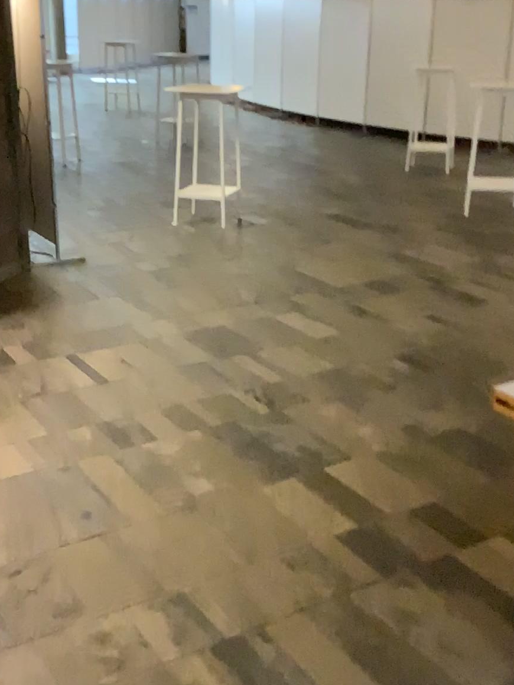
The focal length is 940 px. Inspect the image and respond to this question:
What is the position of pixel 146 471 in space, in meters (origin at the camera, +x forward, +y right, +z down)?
(3.98, -0.47, 0.55)

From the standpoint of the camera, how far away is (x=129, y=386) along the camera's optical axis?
4.83m

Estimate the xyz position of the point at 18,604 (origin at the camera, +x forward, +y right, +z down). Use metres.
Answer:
(3.10, -0.79, 0.86)

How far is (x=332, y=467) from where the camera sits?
4053 mm

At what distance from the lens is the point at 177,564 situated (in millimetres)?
3339

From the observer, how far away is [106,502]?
373cm

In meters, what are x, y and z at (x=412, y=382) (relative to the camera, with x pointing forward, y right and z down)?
(4.92, 0.81, 0.21)

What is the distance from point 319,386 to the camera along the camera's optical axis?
486cm

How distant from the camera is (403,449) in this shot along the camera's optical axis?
166 inches

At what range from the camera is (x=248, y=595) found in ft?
10.4

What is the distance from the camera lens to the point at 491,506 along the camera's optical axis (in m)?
3.75

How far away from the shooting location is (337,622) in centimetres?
304
